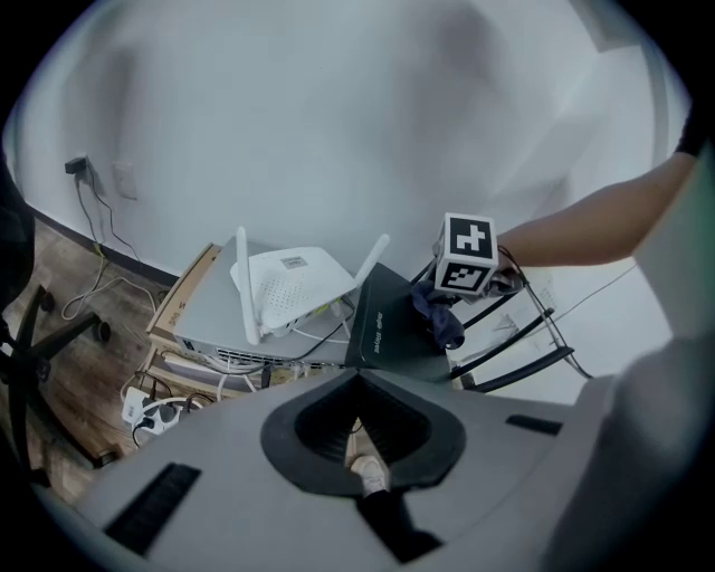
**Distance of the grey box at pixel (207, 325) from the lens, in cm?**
15.9 cm.

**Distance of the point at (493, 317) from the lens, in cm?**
56.0 cm.

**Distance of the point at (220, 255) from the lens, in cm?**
23.3 cm.

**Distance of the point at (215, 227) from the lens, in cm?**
31.3 cm.

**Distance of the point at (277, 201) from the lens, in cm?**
30.1 cm.

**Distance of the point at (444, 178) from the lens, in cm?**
28.5 cm.

